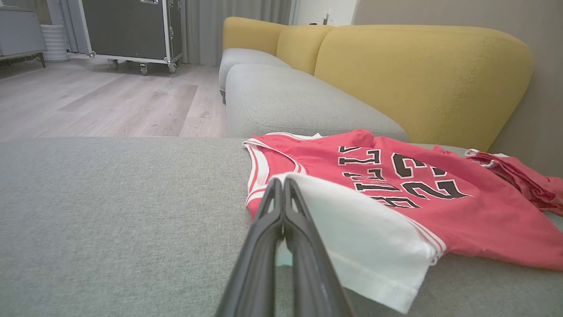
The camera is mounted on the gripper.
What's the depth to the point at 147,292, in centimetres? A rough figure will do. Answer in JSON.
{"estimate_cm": 14}

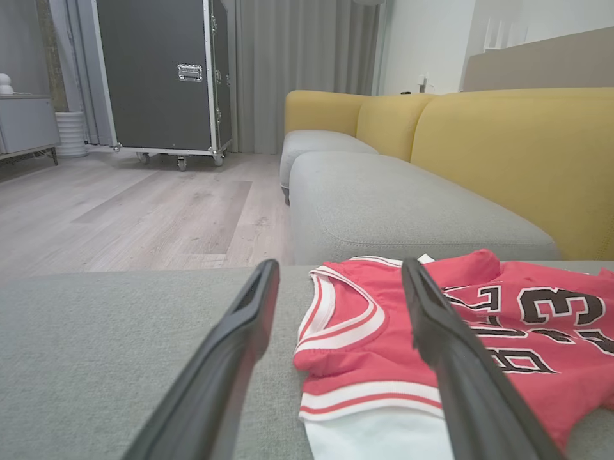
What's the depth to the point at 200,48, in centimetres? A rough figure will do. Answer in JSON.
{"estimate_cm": 219}

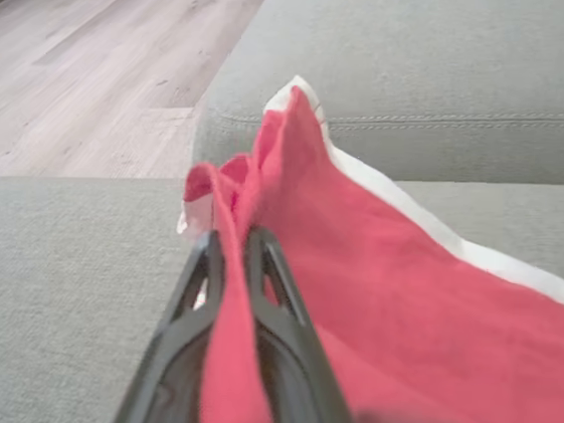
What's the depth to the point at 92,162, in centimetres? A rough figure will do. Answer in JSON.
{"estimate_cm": 106}

